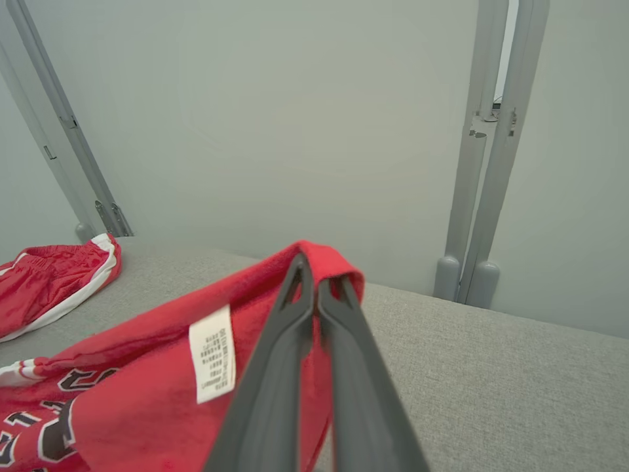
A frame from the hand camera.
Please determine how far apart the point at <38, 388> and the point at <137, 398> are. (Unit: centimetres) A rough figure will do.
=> 16 cm
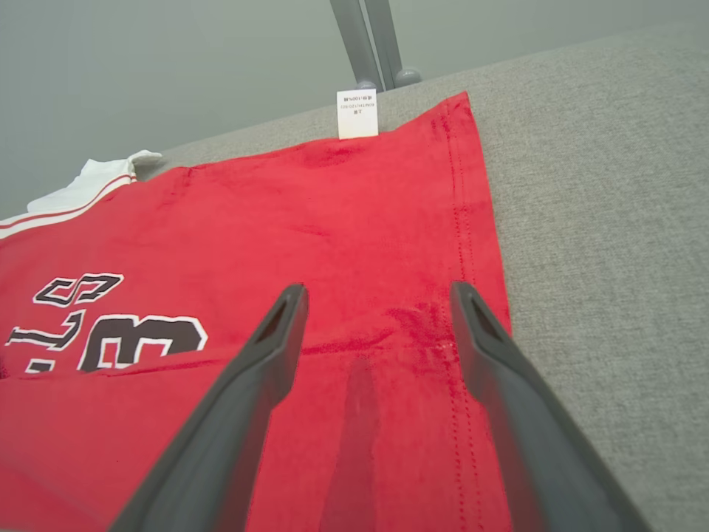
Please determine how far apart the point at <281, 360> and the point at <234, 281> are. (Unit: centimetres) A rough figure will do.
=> 12 cm
